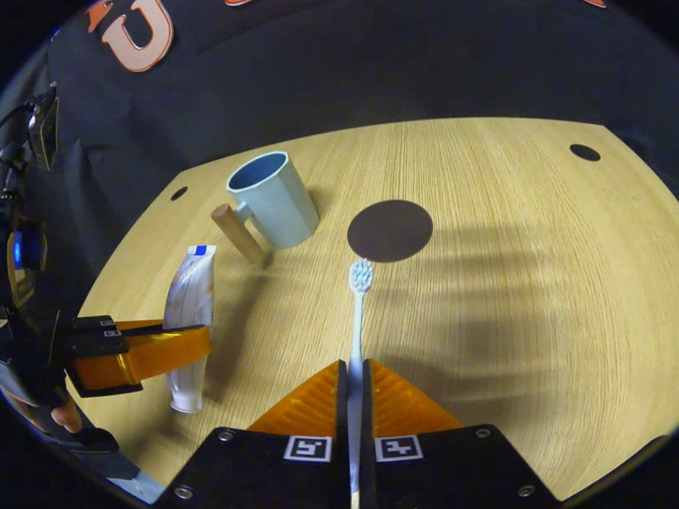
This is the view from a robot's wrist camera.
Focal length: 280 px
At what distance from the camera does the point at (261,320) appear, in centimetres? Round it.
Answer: 26 cm
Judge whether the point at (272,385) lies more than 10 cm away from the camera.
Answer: Yes
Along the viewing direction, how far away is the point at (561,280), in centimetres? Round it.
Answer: 18 cm
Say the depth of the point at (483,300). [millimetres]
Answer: 204 mm
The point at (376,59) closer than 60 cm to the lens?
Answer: Yes
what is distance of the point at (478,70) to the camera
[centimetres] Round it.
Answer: 29 cm
